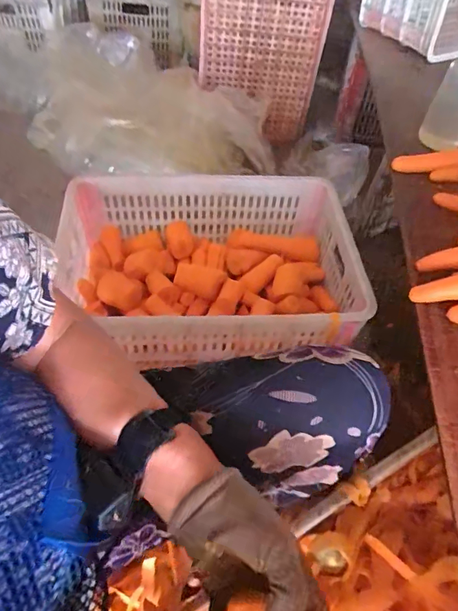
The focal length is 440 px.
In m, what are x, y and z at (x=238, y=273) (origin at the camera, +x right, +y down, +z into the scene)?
(0.018, -0.062, 0.848)

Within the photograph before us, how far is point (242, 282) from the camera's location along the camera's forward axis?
823 mm

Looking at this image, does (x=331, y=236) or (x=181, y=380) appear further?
(x=331, y=236)

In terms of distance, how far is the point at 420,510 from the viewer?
526 millimetres

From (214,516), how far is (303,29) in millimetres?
1235

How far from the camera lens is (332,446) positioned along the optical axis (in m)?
0.39

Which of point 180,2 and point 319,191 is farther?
point 180,2

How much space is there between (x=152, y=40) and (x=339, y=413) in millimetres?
1540

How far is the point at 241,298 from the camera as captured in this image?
32.30 inches

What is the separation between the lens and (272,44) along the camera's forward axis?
1.19 m

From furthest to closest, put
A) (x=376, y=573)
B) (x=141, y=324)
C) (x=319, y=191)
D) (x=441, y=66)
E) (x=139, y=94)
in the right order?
(x=139, y=94)
(x=441, y=66)
(x=319, y=191)
(x=141, y=324)
(x=376, y=573)

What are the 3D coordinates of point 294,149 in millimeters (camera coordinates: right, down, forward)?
(201, -477, 1332)

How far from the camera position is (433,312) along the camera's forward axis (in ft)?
1.91

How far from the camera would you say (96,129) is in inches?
46.20

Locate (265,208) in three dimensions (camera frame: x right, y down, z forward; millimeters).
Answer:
(75, -199, 892)

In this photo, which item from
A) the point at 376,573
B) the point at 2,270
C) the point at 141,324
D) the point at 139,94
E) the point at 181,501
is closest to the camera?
the point at 2,270

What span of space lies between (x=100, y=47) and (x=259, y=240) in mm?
802

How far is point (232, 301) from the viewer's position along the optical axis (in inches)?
32.18

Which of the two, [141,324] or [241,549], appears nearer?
[241,549]

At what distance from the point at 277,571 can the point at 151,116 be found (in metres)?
1.18

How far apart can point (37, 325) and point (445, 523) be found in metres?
0.50

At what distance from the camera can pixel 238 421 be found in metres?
0.39

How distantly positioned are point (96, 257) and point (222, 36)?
29.02 inches
